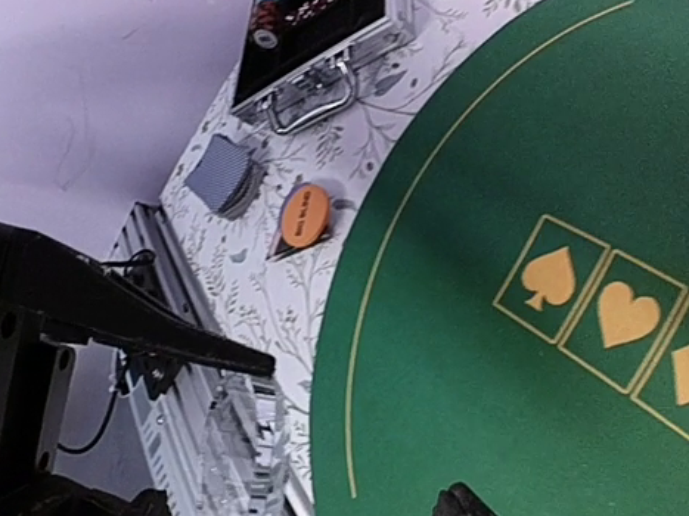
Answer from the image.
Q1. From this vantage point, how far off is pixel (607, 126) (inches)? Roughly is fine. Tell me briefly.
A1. 9 inches from the camera.

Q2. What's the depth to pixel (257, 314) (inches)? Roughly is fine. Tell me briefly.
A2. Around 16 inches.

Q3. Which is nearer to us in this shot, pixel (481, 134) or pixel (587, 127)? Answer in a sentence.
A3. Pixel (587, 127) is nearer the lens.

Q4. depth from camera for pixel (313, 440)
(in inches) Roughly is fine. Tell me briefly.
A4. 13 inches or so.

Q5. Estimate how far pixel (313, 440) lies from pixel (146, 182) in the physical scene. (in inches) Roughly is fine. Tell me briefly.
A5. Estimated: 20 inches.

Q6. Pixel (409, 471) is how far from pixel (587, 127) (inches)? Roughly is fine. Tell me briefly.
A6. 8 inches

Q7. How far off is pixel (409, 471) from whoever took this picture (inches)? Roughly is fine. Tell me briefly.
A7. Looks like 10 inches.

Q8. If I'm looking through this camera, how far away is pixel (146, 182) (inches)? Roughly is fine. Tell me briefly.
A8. Depth: 27 inches.

